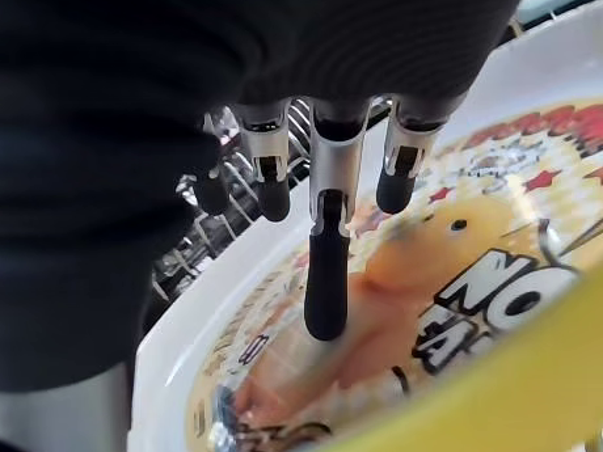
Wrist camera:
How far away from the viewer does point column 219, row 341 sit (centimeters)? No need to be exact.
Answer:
That's 20 centimeters.
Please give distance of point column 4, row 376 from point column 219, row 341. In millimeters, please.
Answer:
Best guess: 139 millimeters.
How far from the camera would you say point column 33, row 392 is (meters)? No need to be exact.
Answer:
About 0.07 meters from the camera.
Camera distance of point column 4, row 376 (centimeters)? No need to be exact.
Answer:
7 centimeters, roughly.
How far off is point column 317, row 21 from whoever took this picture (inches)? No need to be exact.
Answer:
It's roughly 3 inches from the lens.
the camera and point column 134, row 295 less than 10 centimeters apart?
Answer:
yes
